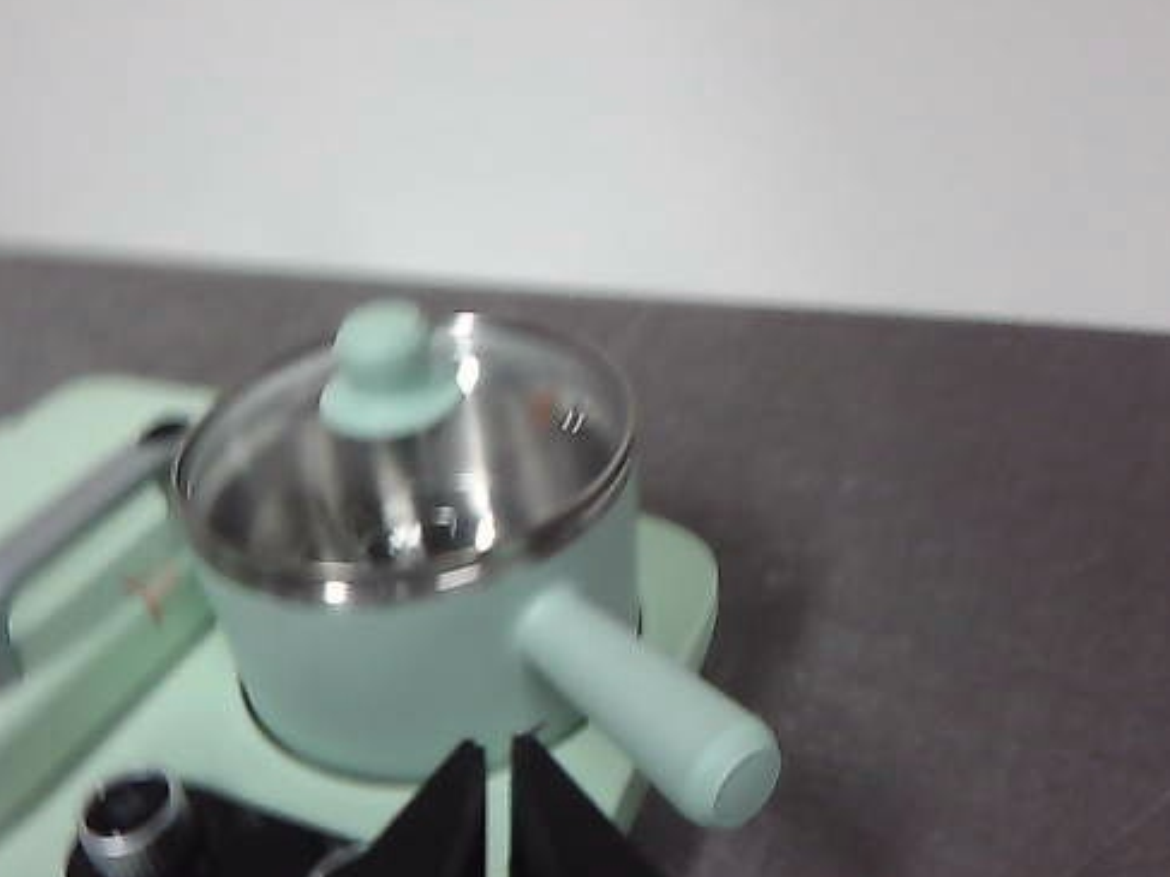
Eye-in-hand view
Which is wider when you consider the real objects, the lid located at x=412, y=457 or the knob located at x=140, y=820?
the lid
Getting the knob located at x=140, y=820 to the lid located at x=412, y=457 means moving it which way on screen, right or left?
right
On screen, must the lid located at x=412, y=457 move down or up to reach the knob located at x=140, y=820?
down
